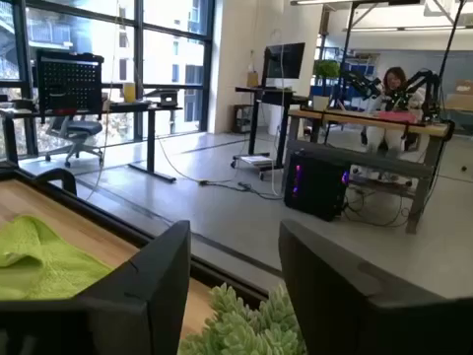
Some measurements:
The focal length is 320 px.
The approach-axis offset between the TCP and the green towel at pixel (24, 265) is 232 mm.
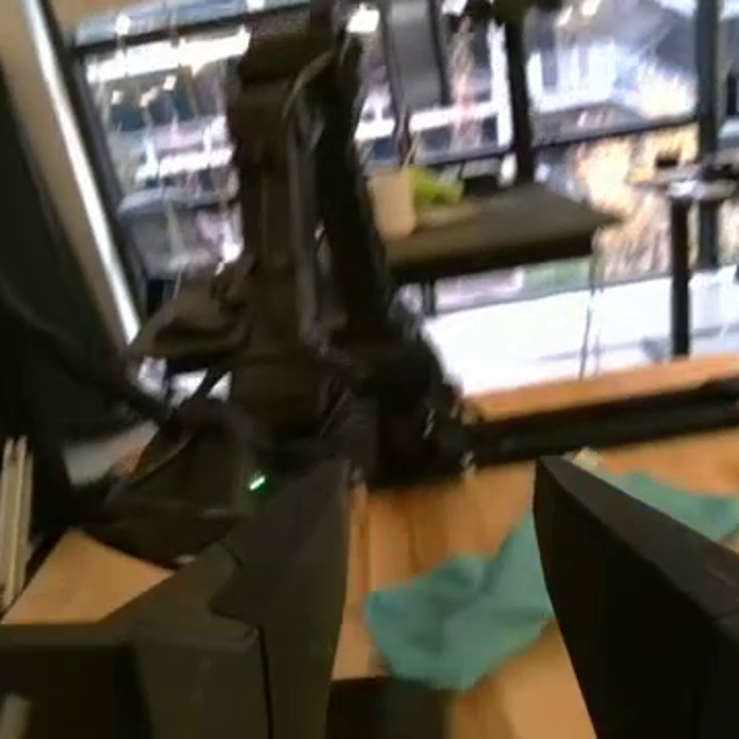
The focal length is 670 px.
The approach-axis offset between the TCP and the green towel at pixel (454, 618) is 272 mm.
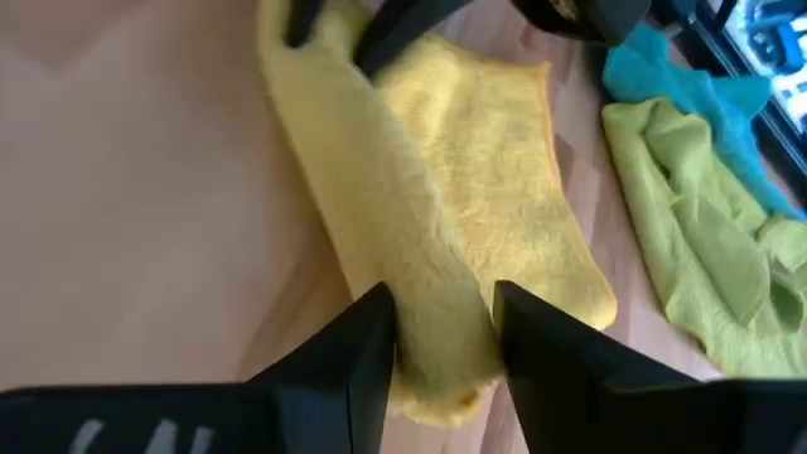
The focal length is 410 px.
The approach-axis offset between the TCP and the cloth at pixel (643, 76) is 175 mm.
